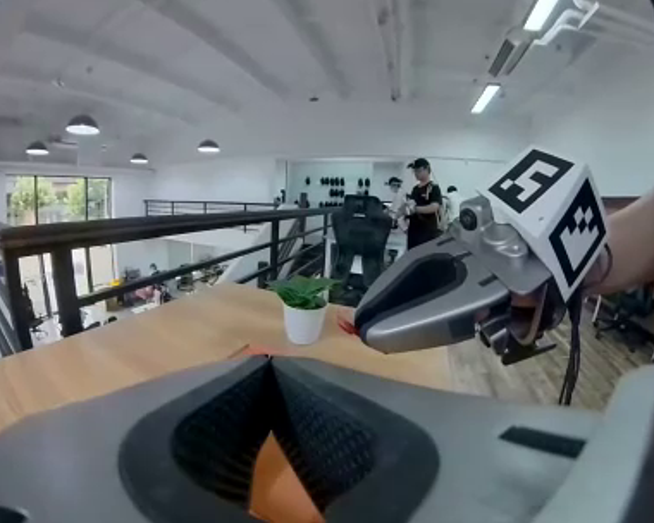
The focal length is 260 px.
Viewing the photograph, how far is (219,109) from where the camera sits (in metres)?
5.216

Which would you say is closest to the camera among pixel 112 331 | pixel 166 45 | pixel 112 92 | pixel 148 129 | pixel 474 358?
pixel 112 331

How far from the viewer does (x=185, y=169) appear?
5.673 meters

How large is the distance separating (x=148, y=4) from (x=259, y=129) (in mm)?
3685

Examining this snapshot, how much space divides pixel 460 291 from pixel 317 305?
48.4 centimetres

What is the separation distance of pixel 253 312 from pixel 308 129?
18.091ft

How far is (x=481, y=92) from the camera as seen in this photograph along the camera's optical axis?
3.504m

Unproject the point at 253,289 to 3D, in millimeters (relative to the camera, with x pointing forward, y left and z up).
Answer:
(968, 275, -113)

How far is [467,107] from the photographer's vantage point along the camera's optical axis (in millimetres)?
4849

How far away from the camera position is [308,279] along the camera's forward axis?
681 millimetres

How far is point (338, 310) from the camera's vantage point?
0.871 m

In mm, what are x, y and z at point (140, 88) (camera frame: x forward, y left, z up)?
(3631, 3608, 3463)

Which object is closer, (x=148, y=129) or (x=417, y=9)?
(x=417, y=9)

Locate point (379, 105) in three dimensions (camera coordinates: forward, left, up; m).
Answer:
(5.122, -1.256, 3.319)

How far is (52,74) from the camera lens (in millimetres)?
2146

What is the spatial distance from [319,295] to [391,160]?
5.453 metres

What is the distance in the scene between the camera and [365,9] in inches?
98.87

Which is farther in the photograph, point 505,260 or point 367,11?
point 367,11

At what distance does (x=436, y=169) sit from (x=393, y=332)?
5898 millimetres

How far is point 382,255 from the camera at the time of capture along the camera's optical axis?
2.351 meters

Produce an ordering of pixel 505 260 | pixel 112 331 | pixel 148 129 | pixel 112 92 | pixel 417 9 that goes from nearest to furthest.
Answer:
pixel 505 260
pixel 112 331
pixel 417 9
pixel 112 92
pixel 148 129

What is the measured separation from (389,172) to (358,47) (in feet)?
8.851

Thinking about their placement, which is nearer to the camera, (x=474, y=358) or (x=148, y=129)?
(x=474, y=358)
